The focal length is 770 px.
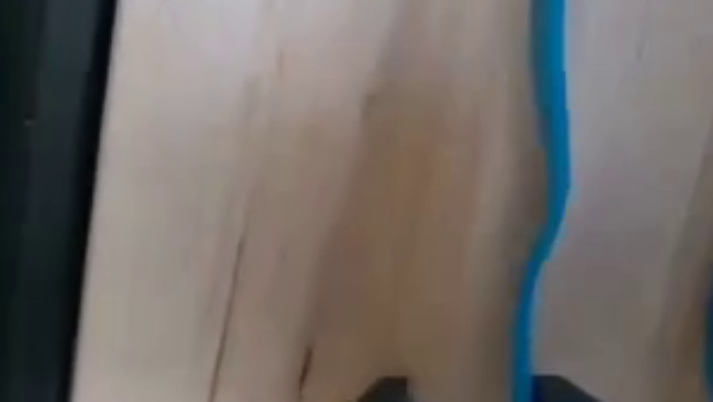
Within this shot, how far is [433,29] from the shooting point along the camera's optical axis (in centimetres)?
9.4

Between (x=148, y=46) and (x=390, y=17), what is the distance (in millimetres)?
29

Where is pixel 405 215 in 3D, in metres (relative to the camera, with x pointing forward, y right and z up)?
(0.095, 0.006, -0.002)

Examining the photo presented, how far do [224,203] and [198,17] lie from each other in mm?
22

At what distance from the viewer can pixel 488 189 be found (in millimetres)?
94

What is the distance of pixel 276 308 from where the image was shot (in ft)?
0.314

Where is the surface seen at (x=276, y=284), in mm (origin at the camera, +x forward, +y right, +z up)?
(96, -10, -10)

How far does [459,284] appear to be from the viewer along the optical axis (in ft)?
0.310

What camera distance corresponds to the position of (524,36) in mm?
93

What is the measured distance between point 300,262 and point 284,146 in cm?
1.4

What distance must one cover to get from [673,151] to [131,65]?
0.066 meters

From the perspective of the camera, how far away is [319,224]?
9.5cm

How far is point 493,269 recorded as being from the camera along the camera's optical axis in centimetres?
9.4

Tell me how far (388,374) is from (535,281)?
0.022 m

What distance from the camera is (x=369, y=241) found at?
0.095m

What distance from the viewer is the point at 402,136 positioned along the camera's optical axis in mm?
94

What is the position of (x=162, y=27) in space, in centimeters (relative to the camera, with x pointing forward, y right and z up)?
(9.4, -2.2, 2.0)

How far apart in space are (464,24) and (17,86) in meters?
0.053
